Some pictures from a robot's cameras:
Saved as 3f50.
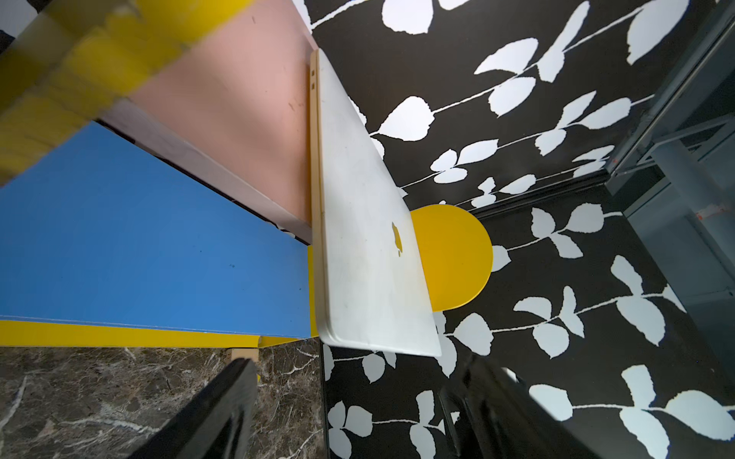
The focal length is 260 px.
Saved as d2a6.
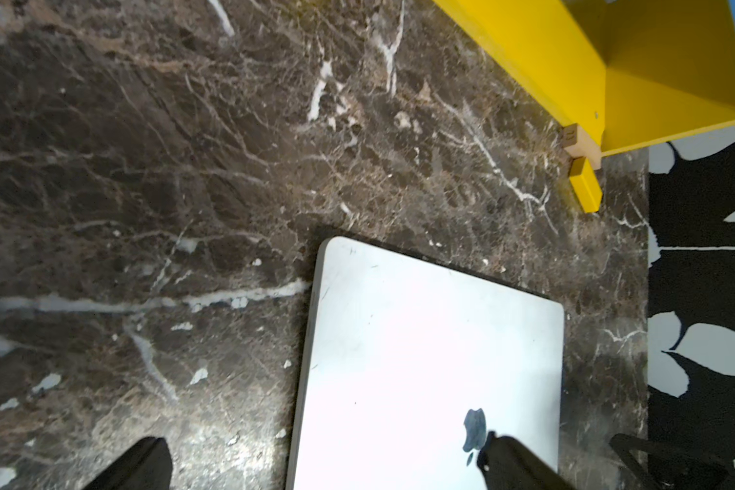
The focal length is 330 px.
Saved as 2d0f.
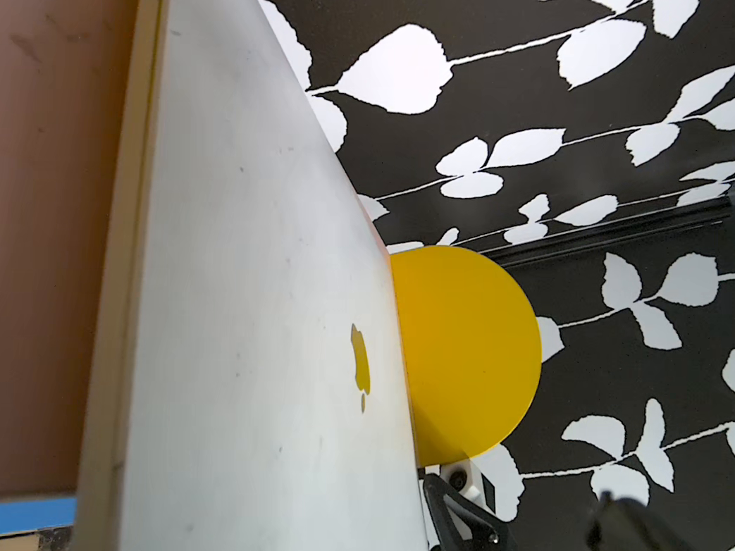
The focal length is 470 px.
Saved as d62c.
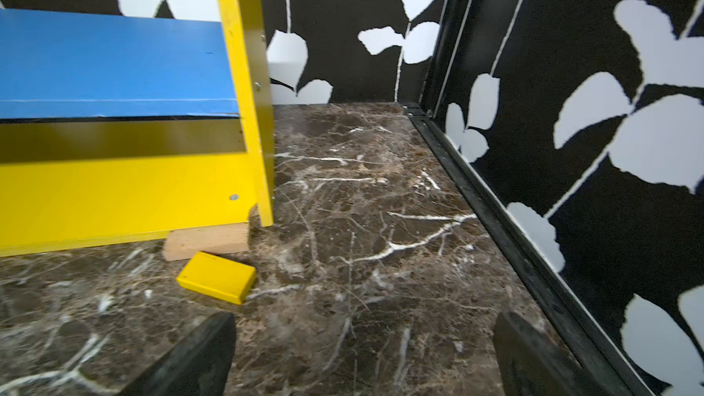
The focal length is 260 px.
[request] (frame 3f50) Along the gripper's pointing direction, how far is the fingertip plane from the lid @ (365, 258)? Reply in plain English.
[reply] Measured along the approach axis, the fingertips are short of the lid @ (365, 258) by 0.079 m.
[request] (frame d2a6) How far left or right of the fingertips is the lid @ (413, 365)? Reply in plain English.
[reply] The lateral offset of the lid @ (413, 365) from the gripper fingertips is 0.057 m right.
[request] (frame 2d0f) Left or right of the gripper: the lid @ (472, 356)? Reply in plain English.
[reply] The lateral correction needed for the lid @ (472, 356) is to the right.
